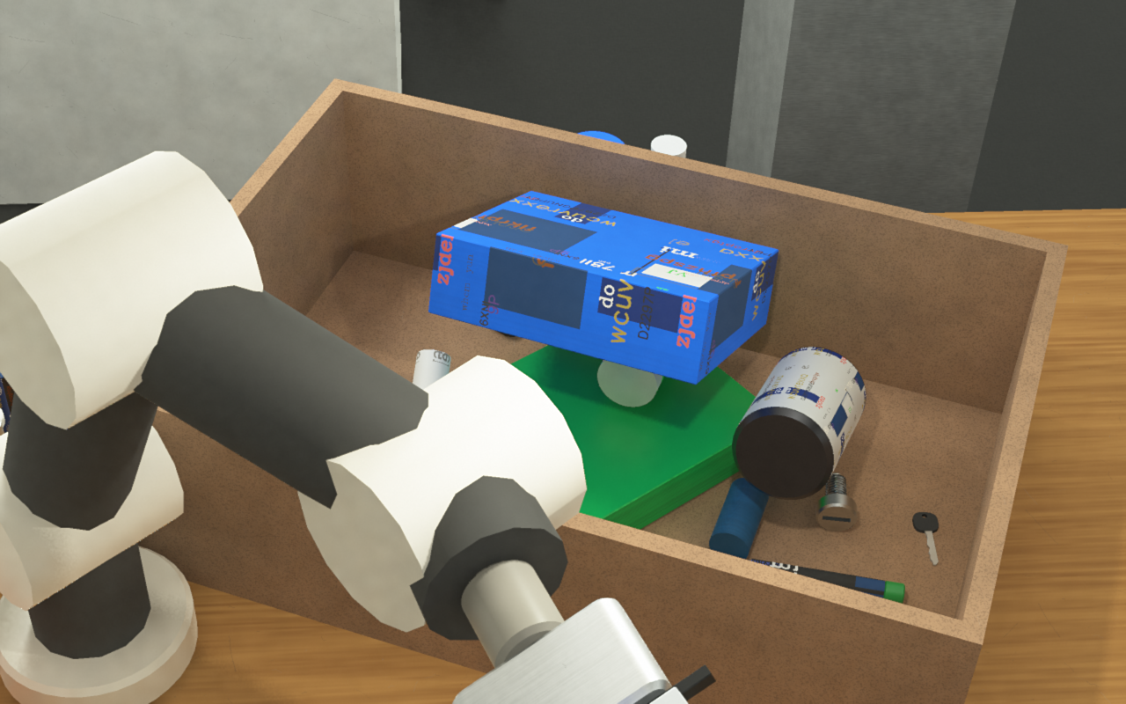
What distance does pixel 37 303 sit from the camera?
0.781m

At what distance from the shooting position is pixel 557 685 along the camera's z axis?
0.781 metres

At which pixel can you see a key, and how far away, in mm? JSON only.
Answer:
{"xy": [928, 530], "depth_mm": 1269}

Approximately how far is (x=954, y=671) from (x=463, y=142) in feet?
1.995

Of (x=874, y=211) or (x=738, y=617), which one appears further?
(x=874, y=211)

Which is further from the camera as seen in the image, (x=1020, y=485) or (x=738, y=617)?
(x=1020, y=485)

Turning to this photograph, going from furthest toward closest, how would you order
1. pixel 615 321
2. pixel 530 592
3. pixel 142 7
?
1. pixel 142 7
2. pixel 615 321
3. pixel 530 592

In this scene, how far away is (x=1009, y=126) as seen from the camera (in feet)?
9.938

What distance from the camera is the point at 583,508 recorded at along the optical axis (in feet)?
4.013

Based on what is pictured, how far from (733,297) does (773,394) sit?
0.077m

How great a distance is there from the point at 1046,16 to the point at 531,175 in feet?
7.308

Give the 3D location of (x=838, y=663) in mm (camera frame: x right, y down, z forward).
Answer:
(168, 190, 1035)

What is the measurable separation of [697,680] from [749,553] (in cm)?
49.0

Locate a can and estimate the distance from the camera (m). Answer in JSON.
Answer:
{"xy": [800, 423], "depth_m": 1.179}

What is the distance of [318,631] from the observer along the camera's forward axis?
1.189 metres

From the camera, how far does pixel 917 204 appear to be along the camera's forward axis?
8.164ft

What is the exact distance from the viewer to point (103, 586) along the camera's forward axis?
1.086m

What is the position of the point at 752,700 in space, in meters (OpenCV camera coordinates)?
(0.121, 0.223, 1.086)

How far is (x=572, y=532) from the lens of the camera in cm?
104.2
